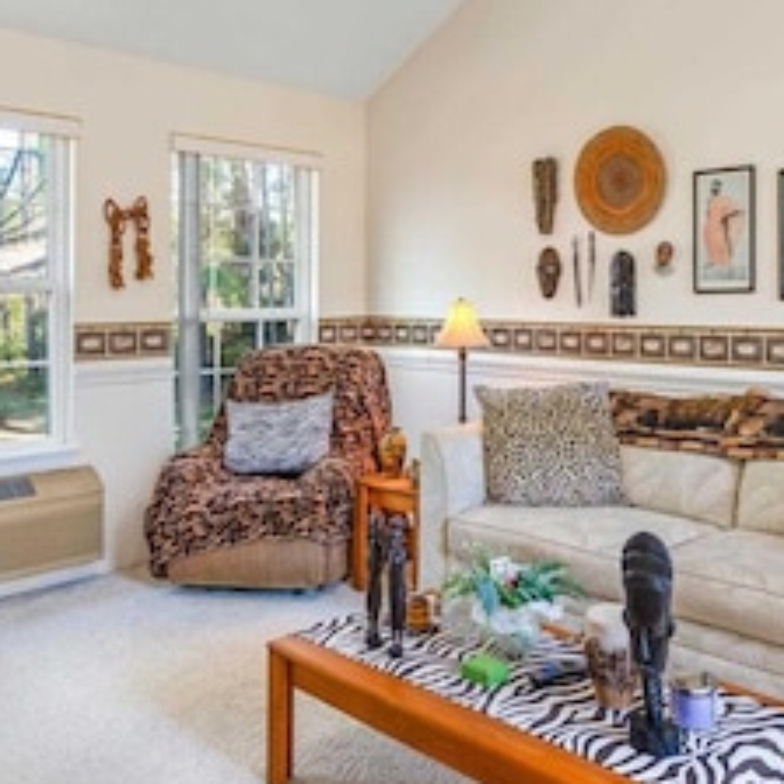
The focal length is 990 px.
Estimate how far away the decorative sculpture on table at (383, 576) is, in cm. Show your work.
Opposite edges: (391, 513), (387, 654)
Real size ≈ 37.4 cm
Apparent size = √((391 − 387)² + (654 − 513)²) = 141 px
Distance from the camera = focal length × real size / apparent size = 990 × 37.4 / 141 = 262.6 cm
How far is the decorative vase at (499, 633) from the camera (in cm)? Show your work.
Opposite edges: (442, 629), (549, 634)
Real size ≈ 26.7 cm
Apparent size = √((549 − 442)² + (634 − 629)²) = 107 px
Distance from the camera = focal length × real size / apparent size = 990 × 26.7 / 107 = 247.0 cm
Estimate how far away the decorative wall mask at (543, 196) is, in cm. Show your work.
Opposite edges: (545, 156), (545, 235)
Real size ≈ 38.5 cm
Apparent size = 235 − 156 = 79 px
Distance from the camera = focal length × real size / apparent size = 990 × 38.5 / 79 = 482.5 cm
